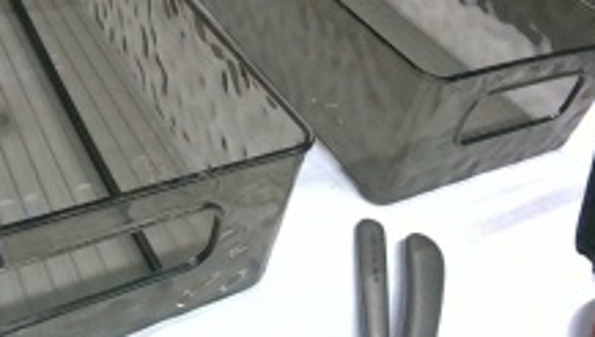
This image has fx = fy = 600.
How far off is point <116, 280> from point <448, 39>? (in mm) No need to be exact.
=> approximately 294 millimetres
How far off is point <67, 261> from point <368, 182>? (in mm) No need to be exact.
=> approximately 142 millimetres
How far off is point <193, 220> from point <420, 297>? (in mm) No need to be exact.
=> approximately 99 millimetres
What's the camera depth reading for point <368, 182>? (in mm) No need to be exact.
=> approximately 293 millimetres
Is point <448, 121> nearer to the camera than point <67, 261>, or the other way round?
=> point <67, 261>
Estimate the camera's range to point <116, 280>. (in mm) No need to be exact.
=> approximately 230 millimetres
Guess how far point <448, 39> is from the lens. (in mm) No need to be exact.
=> approximately 424 millimetres
